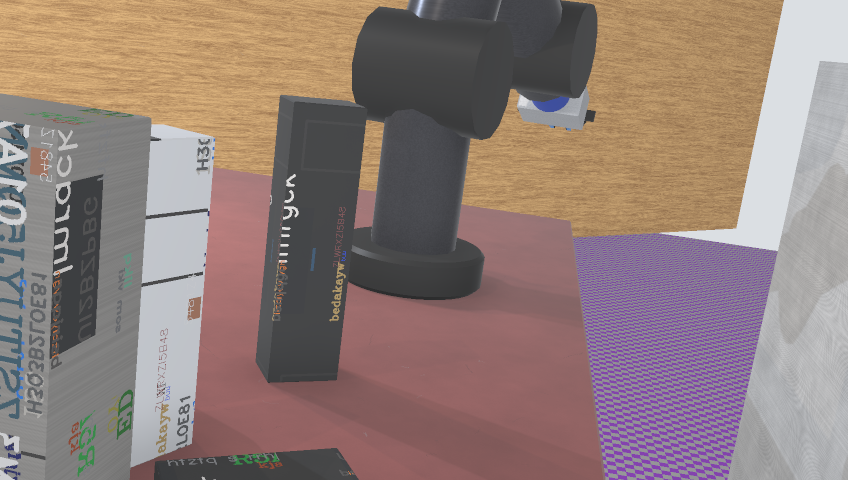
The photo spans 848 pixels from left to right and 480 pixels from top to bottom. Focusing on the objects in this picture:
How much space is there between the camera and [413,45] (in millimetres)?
803

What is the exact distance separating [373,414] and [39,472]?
26.5 centimetres

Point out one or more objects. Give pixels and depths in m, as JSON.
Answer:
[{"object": "box", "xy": [309, 238], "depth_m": 0.591}]

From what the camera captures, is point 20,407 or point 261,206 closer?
point 20,407

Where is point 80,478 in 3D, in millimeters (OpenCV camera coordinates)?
(-134, 93, 364)

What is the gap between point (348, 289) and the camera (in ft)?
2.737

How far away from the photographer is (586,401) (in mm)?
646

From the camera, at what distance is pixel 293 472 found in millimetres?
442

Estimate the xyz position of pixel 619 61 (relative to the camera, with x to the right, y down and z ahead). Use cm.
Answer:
(91.7, -83.7, 437.8)

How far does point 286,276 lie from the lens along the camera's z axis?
23.30 inches

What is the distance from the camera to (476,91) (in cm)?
79.4

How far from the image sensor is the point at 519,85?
3.456 ft

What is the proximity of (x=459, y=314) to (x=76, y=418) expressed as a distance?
18.85 inches

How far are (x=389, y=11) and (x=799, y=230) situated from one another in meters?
0.649

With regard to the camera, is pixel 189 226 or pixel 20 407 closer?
pixel 20 407

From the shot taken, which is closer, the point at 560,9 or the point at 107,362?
the point at 107,362

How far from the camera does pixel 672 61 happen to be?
4.609 meters

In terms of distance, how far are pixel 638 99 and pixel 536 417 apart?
13.504 feet
